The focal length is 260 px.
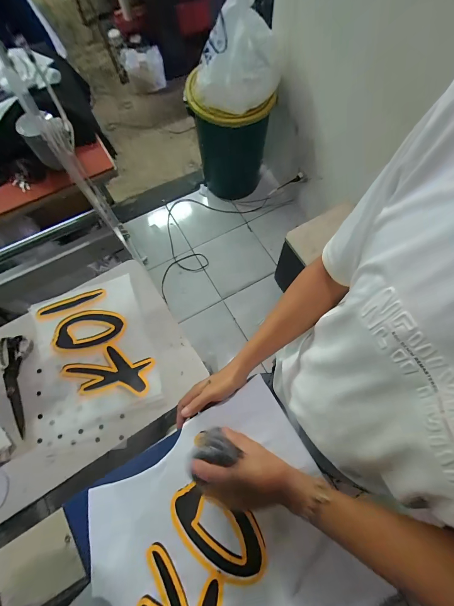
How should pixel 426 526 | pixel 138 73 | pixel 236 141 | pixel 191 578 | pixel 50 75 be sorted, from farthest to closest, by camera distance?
pixel 138 73, pixel 236 141, pixel 50 75, pixel 191 578, pixel 426 526

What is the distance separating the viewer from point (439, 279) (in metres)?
0.19

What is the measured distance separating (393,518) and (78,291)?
2.528 ft

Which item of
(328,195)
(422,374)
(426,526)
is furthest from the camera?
(328,195)

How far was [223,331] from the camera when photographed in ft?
4.68

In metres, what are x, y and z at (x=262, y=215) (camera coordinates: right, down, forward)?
(0.230, -0.535, 1.673)

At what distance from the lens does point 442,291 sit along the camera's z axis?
18.5 centimetres

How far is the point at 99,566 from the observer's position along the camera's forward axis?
35.8 cm

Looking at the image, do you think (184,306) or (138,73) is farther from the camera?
(138,73)

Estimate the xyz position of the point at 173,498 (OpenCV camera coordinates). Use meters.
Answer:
(-0.086, 0.319, 0.397)

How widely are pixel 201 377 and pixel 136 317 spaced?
227mm

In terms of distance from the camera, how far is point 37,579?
45.8 centimetres

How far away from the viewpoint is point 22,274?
0.79m

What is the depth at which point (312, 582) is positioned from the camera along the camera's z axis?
0.34 meters

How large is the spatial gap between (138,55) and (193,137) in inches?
30.75

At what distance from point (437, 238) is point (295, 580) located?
0.49m

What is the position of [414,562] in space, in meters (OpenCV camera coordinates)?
(0.213, 0.293, 0.253)

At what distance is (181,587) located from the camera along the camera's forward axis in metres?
0.35

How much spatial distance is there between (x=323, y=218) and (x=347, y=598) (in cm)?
115.3

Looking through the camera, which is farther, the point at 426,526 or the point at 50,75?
the point at 50,75

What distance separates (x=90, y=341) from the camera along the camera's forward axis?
640 millimetres

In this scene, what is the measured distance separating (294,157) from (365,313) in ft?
5.21

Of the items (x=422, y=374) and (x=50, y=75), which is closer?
(x=422, y=374)
